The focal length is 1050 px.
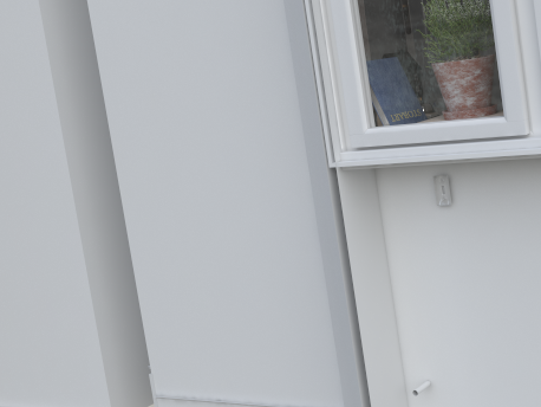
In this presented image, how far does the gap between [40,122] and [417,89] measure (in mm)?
1436

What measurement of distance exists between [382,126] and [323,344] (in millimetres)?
708

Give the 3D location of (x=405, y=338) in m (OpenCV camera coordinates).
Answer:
(0.35, 0.35, 2.74)

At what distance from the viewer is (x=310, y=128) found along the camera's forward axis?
275cm

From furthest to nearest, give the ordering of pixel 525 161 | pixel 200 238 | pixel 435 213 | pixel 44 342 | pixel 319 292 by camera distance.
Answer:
pixel 44 342 → pixel 200 238 → pixel 319 292 → pixel 435 213 → pixel 525 161

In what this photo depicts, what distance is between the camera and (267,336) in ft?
9.93

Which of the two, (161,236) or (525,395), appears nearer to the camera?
(525,395)

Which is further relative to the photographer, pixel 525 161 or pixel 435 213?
pixel 435 213

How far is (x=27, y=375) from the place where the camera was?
3.70 meters

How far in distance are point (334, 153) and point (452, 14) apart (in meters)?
0.45

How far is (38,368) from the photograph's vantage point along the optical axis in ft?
12.0

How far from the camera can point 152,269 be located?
3241 mm

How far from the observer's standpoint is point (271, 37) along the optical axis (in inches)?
110

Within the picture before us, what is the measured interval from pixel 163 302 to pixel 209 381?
276mm

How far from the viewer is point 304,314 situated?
2.93 m

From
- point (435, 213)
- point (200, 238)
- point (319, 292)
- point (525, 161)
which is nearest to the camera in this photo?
point (525, 161)

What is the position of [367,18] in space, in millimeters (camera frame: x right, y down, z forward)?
(232, -441, 2477)

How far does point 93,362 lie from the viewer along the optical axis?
11.4 ft

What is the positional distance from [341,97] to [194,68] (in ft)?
1.91

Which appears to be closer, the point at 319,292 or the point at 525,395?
the point at 525,395

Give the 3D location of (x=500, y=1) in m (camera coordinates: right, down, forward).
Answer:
(0.50, -0.44, 2.24)

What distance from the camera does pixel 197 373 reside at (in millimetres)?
3219

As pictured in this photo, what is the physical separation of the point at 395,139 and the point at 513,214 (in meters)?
0.34
